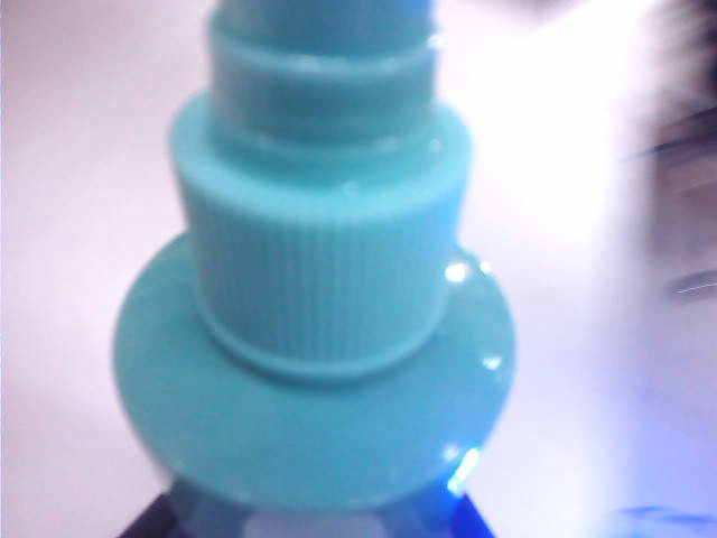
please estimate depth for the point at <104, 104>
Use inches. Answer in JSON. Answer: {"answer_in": 8.4}
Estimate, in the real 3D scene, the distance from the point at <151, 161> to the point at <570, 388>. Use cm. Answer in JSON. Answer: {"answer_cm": 19.5}
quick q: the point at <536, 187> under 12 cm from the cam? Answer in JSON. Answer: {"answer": false}
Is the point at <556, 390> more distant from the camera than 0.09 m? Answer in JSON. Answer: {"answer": true}
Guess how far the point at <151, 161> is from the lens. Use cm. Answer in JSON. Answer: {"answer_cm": 20.7}
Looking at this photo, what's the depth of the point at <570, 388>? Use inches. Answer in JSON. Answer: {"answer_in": 8.3}
